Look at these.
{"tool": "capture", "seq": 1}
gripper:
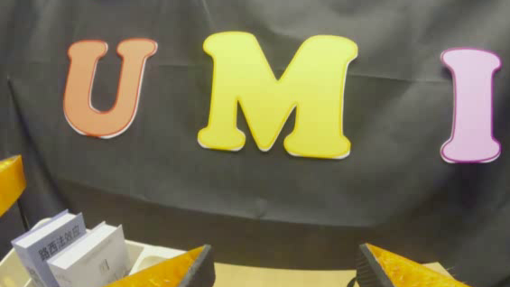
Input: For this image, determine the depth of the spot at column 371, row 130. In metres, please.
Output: 0.606m or so.
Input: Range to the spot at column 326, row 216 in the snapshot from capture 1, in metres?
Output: Roughly 0.651m.
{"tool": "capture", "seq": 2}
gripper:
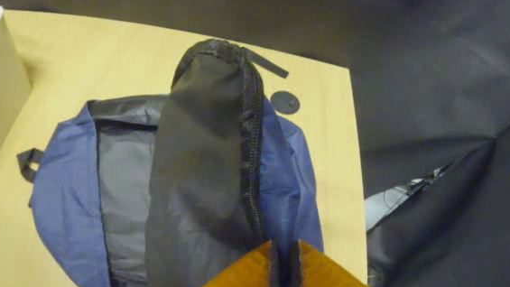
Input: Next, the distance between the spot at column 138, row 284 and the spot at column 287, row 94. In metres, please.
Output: approx 0.452m
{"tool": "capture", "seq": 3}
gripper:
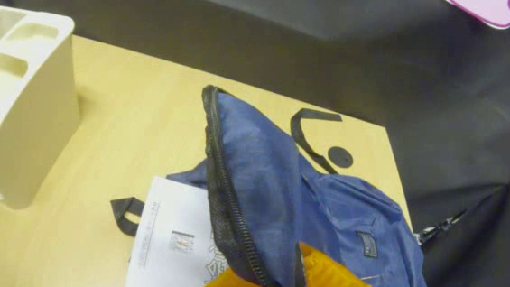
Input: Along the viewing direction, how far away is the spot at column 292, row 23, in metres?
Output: That's 0.509m.
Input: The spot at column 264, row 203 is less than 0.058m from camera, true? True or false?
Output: False
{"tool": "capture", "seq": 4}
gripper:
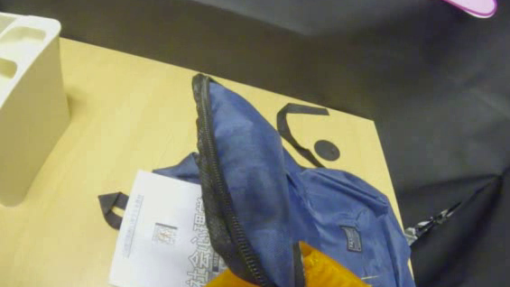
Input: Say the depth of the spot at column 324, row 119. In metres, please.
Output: I'd estimate 0.653m.
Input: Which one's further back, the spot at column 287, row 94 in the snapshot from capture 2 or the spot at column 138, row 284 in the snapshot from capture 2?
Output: The spot at column 287, row 94 in the snapshot from capture 2 is further away.
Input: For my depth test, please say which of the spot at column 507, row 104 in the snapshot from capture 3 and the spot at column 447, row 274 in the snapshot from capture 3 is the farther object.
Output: It would be the spot at column 447, row 274 in the snapshot from capture 3.
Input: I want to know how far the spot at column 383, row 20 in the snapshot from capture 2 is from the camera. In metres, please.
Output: Somewhere near 0.468m.
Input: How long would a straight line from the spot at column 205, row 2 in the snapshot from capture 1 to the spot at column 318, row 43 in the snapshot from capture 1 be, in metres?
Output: About 0.297m apart.
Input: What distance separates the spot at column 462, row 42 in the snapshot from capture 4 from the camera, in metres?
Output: Somewhere near 0.452m.
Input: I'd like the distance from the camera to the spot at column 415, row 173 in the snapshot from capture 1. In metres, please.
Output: That's 0.590m.
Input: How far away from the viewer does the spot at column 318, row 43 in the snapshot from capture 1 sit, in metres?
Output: The camera is 0.602m from the spot at column 318, row 43 in the snapshot from capture 1.
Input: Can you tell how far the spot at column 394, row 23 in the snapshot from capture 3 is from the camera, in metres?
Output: It's roughly 0.457m from the lens.
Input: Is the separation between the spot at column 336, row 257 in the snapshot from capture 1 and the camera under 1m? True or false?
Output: True
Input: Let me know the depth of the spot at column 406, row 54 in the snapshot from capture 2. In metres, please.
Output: 0.519m from the camera.
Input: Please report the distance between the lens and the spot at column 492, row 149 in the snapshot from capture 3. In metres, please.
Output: I'd say 0.580m.
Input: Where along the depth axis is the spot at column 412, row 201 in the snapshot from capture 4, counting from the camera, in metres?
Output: I'd estimate 0.822m.
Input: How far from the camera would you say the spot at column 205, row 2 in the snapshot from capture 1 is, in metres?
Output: The depth is 0.643m.
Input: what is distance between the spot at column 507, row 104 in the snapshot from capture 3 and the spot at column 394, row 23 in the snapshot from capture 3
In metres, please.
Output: Around 0.351m.
